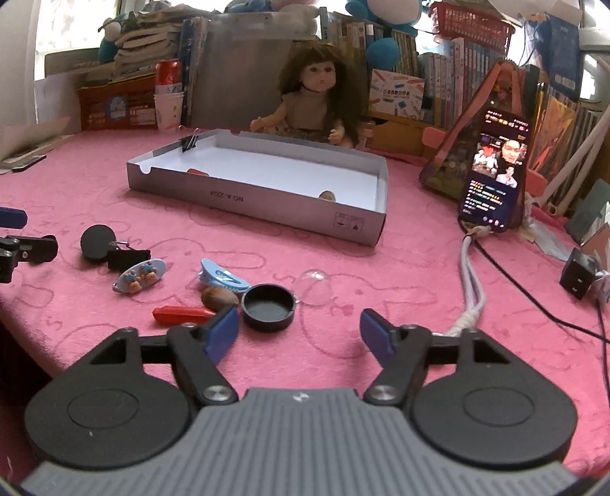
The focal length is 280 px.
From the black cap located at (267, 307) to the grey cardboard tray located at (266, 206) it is 0.119 m.
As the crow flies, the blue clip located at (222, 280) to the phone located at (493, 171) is 0.360 m.
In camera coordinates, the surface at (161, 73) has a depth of 0.503 m.
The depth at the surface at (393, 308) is 0.196 m.
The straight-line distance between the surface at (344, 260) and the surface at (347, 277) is 0.023 m.
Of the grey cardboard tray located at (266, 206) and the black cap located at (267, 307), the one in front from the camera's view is the black cap.
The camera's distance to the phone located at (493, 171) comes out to 0.313 m.
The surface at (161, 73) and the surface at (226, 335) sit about 0.641 m from each other.
